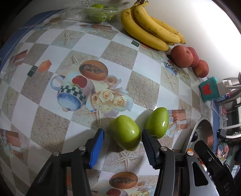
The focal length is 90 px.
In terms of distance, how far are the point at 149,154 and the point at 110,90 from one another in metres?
0.110

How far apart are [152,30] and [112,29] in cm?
10.4

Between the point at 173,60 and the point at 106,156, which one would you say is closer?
the point at 106,156

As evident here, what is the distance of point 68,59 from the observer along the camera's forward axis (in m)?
0.135

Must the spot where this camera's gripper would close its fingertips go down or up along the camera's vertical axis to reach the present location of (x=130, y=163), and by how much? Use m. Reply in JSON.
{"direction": "down", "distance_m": 0.061}

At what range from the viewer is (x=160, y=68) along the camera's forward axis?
19.5 cm

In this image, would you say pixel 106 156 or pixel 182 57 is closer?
pixel 106 156

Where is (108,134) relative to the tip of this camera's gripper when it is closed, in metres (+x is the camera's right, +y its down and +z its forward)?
(-0.020, 0.008, 0.003)

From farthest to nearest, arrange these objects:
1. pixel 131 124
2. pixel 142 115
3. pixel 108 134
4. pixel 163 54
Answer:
pixel 163 54 > pixel 142 115 > pixel 108 134 > pixel 131 124

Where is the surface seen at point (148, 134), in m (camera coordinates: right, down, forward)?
(0.030, 0.032, 0.101)

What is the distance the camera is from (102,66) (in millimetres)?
152

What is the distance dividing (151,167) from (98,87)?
173mm

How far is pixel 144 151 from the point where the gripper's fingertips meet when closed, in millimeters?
61

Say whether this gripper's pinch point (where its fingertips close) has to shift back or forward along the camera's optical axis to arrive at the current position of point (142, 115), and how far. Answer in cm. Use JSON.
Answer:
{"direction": "forward", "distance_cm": 2.6}

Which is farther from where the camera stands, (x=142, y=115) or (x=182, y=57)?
(x=182, y=57)

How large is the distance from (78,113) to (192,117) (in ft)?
0.901

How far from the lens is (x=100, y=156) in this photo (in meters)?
0.122

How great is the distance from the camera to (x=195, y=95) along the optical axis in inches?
9.15

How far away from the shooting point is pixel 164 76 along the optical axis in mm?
193

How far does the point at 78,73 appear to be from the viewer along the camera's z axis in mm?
137

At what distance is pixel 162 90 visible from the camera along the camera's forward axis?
18.1 cm

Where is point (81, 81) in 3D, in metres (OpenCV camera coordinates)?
(-0.065, -0.041, 0.137)

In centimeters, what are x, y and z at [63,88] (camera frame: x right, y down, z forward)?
(-9.3, -2.8, 12.4)

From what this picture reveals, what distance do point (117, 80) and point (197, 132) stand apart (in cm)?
26.9

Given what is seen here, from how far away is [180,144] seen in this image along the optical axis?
6.80 inches

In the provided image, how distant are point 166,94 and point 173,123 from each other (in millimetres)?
66

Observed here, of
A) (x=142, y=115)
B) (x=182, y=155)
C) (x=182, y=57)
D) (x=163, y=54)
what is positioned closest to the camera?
(x=182, y=155)
